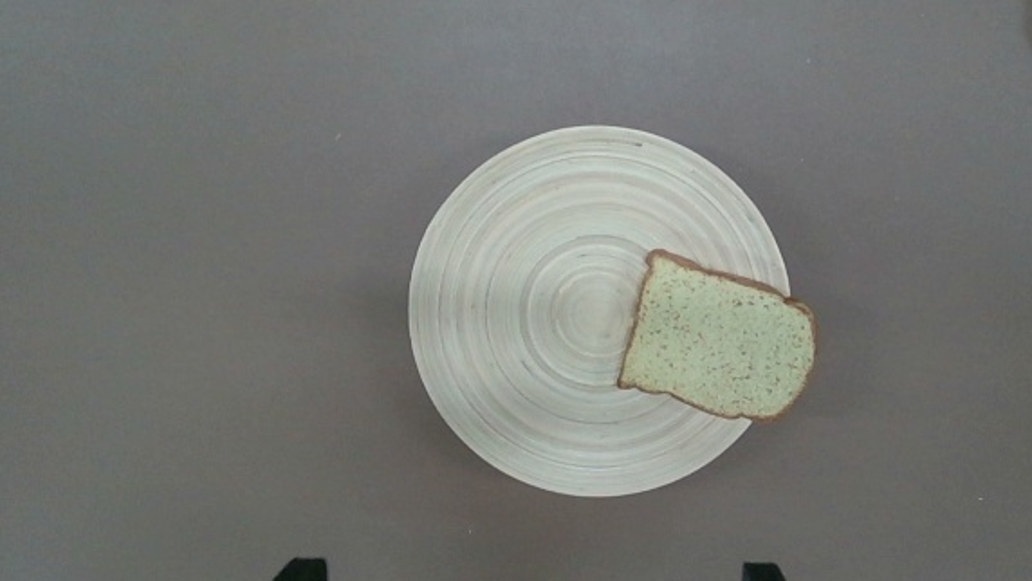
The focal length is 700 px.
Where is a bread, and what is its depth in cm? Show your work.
Location: (718, 343)
Edges: (636, 317), (811, 368)
Size in pixels = sqrt((811 - 636)^2 + (368 - 317)^2) = 182 px
Physical size ≈ 13.9 cm
Depth = focal length * physical size / size in pixels = 700 * 13.9 / 182 = 53.5 cm
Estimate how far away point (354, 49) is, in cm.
54.1
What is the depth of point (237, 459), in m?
0.625
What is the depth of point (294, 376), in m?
0.607
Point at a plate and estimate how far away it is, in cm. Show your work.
Location: (531, 257)
Edges: (538, 487), (644, 132)
Size in pixels = sqrt((644 - 538)^2 + (487 - 132)^2) = 370 px
Physical size ≈ 30.2 cm
Depth = focal length * physical size / size in pixels = 700 * 30.2 / 370 = 57.1 cm
